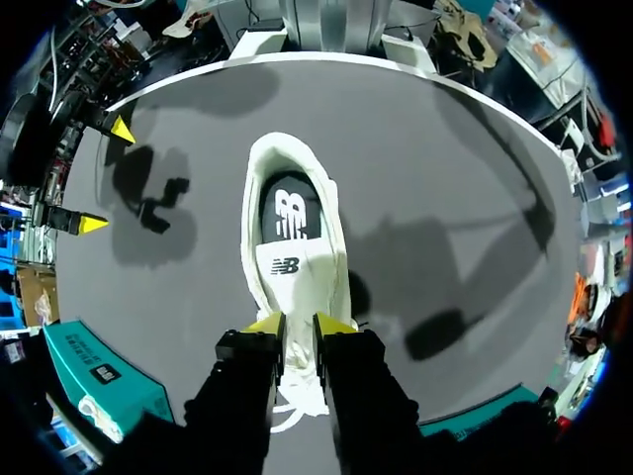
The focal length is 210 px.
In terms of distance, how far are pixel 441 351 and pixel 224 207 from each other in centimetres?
36.0

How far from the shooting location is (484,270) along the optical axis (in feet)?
0.741

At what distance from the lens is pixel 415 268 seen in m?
0.234

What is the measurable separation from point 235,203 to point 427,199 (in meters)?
0.251

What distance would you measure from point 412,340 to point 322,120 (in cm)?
32.3

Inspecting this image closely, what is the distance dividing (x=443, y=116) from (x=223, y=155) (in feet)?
1.178

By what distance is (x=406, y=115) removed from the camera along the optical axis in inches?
10.13

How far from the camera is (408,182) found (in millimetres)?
246

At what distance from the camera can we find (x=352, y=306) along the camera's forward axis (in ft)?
0.769

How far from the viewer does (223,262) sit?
248 millimetres

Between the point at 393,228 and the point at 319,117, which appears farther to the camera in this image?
the point at 319,117

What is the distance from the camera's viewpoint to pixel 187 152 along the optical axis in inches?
10.65

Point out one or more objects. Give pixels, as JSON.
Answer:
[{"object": "white tongue", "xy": [299, 272]}]

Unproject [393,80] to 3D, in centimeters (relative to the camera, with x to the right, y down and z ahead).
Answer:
(14.5, -27.1, 26.7)

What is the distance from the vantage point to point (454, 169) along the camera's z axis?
244mm

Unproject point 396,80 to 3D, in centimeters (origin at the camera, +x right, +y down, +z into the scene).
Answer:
(15.1, -27.3, 26.7)
